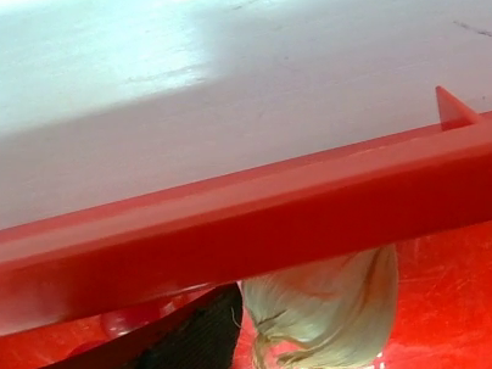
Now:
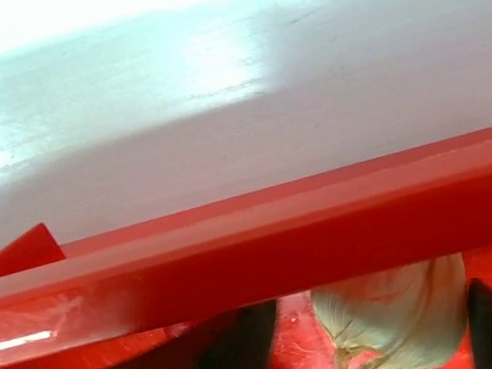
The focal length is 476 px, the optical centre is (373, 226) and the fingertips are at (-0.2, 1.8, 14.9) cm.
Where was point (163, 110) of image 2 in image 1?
[100, 92]
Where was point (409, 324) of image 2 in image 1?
[348, 317]
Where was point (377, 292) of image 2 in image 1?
[317, 288]
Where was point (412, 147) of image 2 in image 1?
[353, 143]
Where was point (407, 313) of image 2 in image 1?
[346, 307]
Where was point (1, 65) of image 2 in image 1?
out of view
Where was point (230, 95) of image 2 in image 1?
[171, 80]
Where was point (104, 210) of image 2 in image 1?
[35, 196]
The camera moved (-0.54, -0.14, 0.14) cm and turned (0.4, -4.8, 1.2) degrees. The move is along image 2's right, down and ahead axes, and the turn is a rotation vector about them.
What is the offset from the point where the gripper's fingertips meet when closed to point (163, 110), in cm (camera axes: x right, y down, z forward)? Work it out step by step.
Same point in image 1: (100, 92)
Lens distortion: small, but the point shifts too little to triangulate reliably
Depth by eye ~ 14.5 cm
Right of the camera = (x - centre x) * depth / focal length = (163 - 373) * 14.5 / 476 = -6.4 cm
Down from the camera = (y - centre y) * depth / focal length = (110 - 226) * 14.5 / 476 = -3.5 cm
Offset = (right, down, depth) - fingertips = (-6.4, -3.5, 14.5) - (-0.2, 1.8, 14.9) = (-6.2, -5.3, -0.4) cm
If I closed now, would that point be between the fingertips? no
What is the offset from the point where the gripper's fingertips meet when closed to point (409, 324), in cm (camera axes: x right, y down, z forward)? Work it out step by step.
Same point in image 1: (348, 317)
Lens distortion: small
Corrected for the turn = (348, 317) rotated by (-0.4, 4.8, -1.2) degrees = (390, 320)
Disparity in x = 390 - 409 = -19 px
Pixels from centre = 390 - 373 = 17 px
Depth = (focal length * move right - pixels from centre * move ahead) / disparity = (476 * (-0.54) - 17 * 0.14) / (-19) = (-257.04 - 2.38) / (-19) = -259.42 / (-19) = 13.7 cm
Right of the camera = (x - centre x) * depth / focal length = (409 - 373) * 13.7 / 476 = 1.0 cm
Down from the camera = (y - centre y) * depth / focal length = (324 - 226) * 13.7 / 476 = 2.8 cm
Offset = (right, down, depth) - fingertips = (1.0, 2.8, 13.7) - (-0.2, 1.8, 14.9) = (1.2, 1.0, -1.2) cm
If I closed now, would that point be between the fingertips? yes
